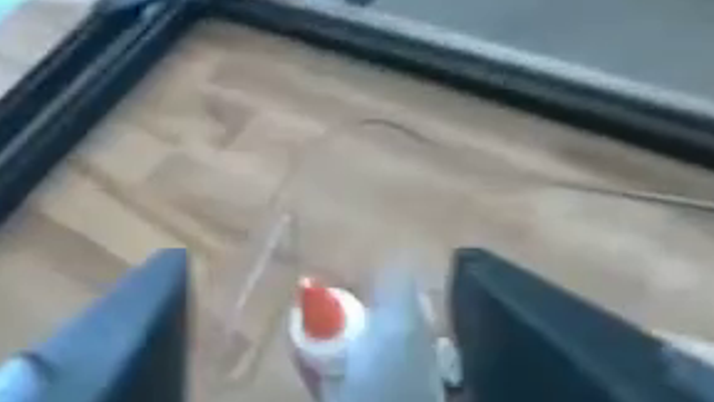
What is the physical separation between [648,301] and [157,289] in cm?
32.2

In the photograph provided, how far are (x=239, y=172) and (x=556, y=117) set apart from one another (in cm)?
18.1

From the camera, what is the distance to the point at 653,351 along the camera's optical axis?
0.263 ft

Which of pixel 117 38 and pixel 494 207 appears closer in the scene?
pixel 494 207

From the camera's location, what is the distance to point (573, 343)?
0.081 m

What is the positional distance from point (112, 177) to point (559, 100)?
27.0 cm

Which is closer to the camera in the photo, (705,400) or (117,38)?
(705,400)

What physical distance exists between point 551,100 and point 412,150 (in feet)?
0.255

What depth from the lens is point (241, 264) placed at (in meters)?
0.436

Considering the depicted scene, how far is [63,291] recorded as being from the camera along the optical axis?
0.452m

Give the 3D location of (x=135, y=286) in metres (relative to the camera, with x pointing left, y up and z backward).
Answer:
(0.026, -0.010, -0.092)

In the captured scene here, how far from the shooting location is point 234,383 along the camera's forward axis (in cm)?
39.3

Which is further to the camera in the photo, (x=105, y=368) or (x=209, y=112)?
(x=209, y=112)

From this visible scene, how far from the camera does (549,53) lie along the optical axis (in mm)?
1659

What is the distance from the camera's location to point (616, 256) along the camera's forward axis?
1.281 feet

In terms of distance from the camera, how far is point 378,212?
1.433ft

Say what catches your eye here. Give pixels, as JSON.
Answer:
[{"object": "small food coloring bottle", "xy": [395, 395]}]

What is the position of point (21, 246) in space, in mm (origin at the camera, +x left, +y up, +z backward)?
(209, -29, -483)
